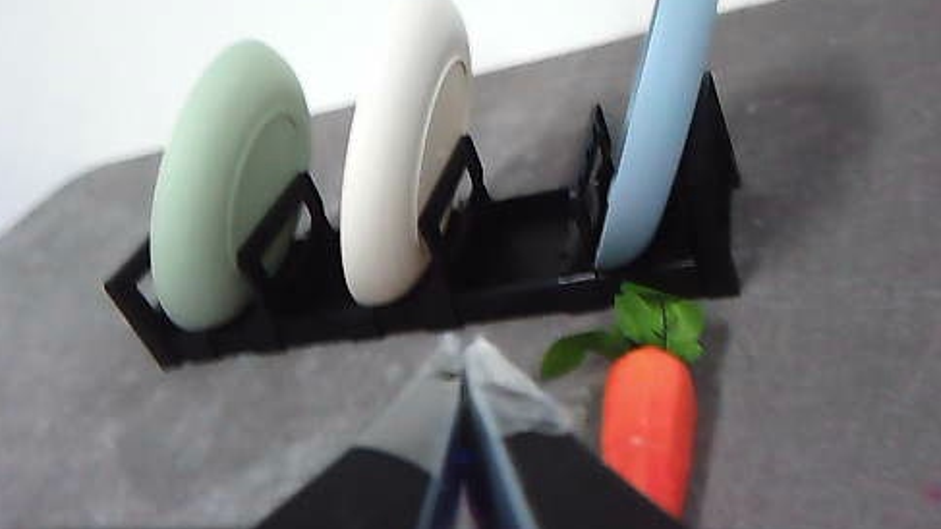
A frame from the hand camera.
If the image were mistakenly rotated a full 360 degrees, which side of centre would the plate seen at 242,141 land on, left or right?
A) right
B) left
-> B) left
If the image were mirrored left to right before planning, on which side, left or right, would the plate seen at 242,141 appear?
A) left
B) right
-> B) right
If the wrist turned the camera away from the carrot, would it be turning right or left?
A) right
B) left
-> B) left
